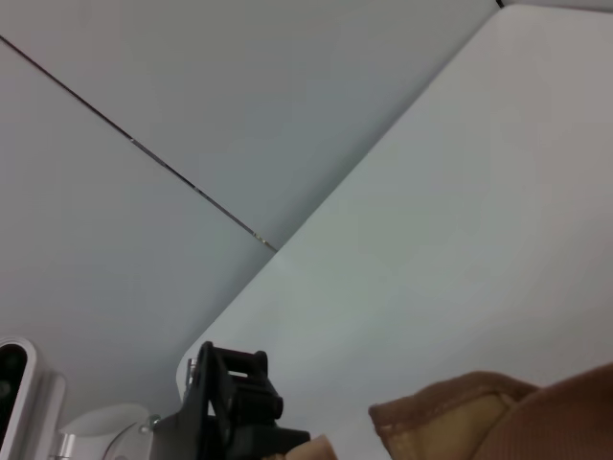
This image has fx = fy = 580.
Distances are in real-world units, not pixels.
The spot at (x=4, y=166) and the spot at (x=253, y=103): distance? ~26.3 cm.
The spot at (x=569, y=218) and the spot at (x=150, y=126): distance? ~42.2 cm.
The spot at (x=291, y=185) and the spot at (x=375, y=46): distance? ~18.9 cm.
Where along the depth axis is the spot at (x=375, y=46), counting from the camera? ~67.2 cm.
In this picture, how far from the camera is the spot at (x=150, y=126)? ~62.4 cm.
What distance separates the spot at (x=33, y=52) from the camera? ~55.6 cm.
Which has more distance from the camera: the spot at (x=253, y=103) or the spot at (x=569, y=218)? The spot at (x=253, y=103).
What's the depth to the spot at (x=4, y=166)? ~58.9 cm.
